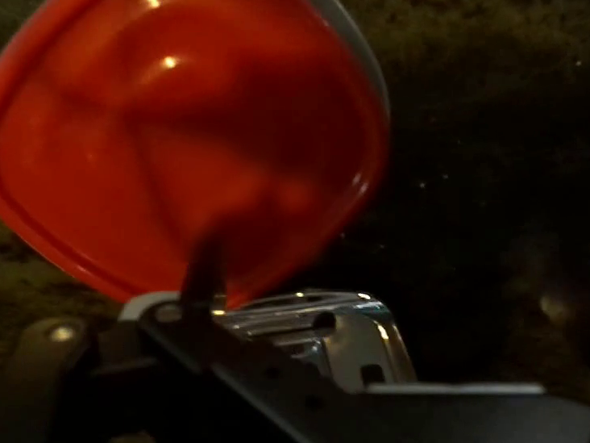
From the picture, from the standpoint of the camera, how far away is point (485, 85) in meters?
0.365

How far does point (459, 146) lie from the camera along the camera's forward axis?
385 mm

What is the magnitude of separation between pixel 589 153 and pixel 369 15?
19.0cm

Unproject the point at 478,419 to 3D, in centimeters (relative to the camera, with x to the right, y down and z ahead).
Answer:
(2.8, 3.0, 9.3)

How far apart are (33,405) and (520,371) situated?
497mm

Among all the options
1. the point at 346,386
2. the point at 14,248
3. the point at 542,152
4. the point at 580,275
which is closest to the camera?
the point at 580,275

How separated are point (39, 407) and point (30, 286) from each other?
315 mm

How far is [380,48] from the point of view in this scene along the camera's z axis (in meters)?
0.338

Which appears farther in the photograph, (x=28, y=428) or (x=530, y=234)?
(x=530, y=234)

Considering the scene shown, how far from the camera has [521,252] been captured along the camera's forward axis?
445 millimetres

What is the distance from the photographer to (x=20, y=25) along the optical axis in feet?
0.955

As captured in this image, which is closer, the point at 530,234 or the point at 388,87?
the point at 388,87

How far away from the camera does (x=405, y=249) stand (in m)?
0.421

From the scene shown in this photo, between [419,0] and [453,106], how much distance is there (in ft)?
0.234

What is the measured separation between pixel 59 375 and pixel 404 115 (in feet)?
0.992

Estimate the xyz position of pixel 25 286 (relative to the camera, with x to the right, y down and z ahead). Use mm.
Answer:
(-173, 41, 374)

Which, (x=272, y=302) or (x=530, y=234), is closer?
(x=272, y=302)

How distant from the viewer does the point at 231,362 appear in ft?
0.312

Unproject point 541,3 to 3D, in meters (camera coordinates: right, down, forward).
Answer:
(0.142, -0.126, 0.343)

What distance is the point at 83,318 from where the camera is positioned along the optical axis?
39.6 centimetres

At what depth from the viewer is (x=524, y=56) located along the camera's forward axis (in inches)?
14.14

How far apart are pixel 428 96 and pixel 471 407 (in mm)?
290

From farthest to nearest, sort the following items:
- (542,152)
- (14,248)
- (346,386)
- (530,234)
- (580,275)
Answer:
1. (530,234)
2. (542,152)
3. (14,248)
4. (346,386)
5. (580,275)
